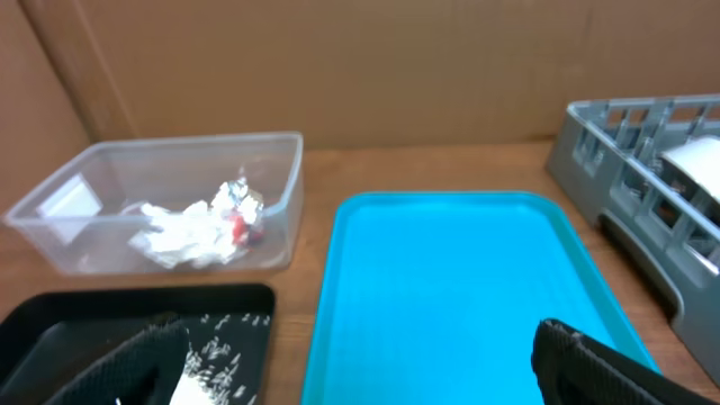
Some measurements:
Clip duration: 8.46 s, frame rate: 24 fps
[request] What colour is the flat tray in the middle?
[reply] Bright blue
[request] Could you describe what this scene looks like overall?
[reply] Several containers sit on a wooden-looking surface in front of a plain brown backdrop. There is a flat tray in the middle, a clear bin with crumpled material and a dark tray on the left, and a slatted plastic basket on the right. Dark gripper fingers poke in at the bottom of the view.
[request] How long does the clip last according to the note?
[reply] The clip lasts 8.46 seconds.
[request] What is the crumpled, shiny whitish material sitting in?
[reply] A clear plastic container
[request] From the camera, how far is the brown cardboard wall near <394, 68>?
[reply] Judging by eye, the brown cardboard wall near <394, 68> is 610 millimeters from the camera.
